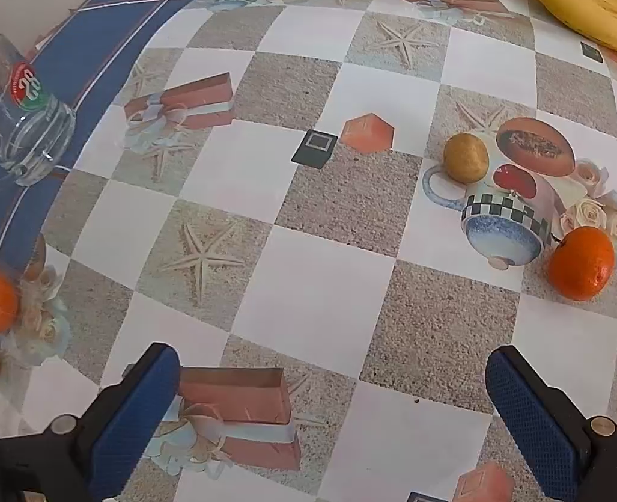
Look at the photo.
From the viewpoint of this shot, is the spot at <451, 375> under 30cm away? Yep.
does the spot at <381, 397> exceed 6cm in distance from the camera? Yep.
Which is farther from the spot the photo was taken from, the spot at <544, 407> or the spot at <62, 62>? The spot at <62, 62>.
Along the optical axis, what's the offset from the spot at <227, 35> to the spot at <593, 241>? -12.5cm.
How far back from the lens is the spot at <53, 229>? 22.9cm.
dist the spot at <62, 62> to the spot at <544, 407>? 50.4cm.
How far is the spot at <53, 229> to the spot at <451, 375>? 27.7cm.
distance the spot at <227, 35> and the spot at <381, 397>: 27.8cm.
